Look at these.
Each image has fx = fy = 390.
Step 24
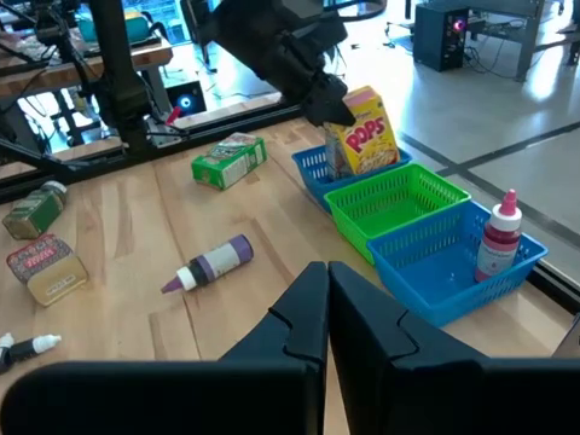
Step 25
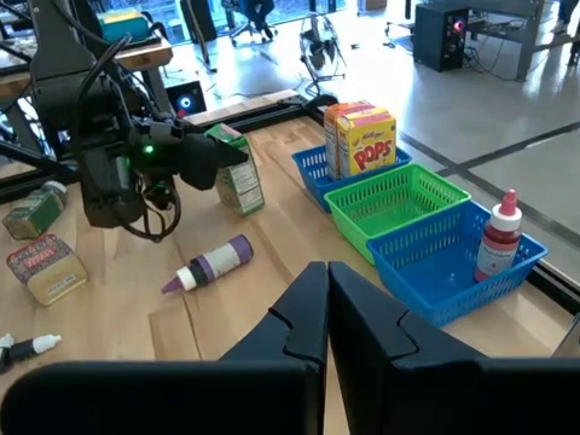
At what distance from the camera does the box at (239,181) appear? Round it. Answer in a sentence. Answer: That's 56 centimeters.
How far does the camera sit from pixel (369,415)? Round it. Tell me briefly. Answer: Maybe 7 centimeters.
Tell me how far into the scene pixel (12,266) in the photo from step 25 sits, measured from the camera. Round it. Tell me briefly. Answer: 50 centimeters.
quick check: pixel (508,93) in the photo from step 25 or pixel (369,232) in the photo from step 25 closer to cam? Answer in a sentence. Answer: Pixel (369,232) in the photo from step 25 is the nearer one.
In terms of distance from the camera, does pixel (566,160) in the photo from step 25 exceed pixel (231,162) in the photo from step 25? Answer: Yes.
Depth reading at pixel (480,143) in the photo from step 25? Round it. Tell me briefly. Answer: 233 centimeters or so.
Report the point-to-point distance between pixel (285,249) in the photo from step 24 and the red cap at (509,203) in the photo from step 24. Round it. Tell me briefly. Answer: Around 27 centimeters.
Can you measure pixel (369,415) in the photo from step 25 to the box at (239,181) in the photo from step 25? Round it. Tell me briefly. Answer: ~51 centimeters
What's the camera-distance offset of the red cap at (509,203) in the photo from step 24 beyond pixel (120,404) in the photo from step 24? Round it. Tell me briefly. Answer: 34 centimeters, approximately.
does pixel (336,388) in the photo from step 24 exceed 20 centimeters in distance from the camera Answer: Yes.
